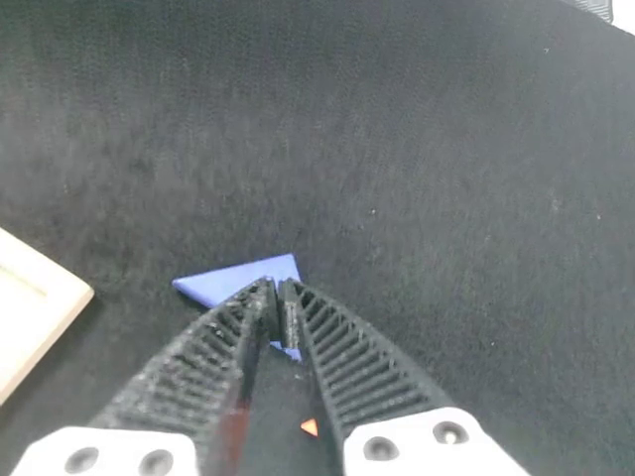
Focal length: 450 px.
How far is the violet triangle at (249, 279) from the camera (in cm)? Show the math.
Real size: about 4.4 cm
Endpoints: (184, 295), (297, 269)
Apparent size = sqrt((297 - 184)^2 + (295 - 269)^2) = 116 px
Depth = focal length * real size / apparent size = 450 * 4.4 / 116 = 17.1 cm
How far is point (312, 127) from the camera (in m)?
0.219
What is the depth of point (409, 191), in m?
0.217
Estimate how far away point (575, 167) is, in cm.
24.6
